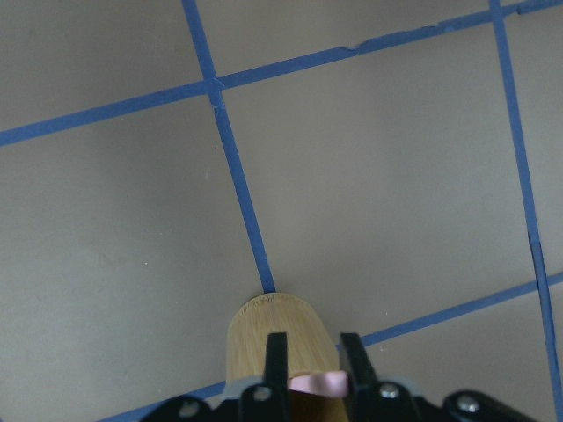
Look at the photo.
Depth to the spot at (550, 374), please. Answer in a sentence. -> The range from the camera to the spot at (550, 374) is 38.6 centimeters.
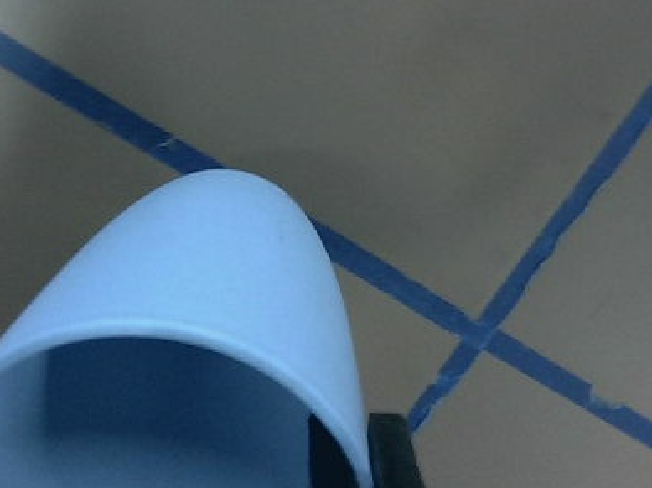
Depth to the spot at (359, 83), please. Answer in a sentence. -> The range from the camera to the spot at (359, 83) is 26.6 centimeters.
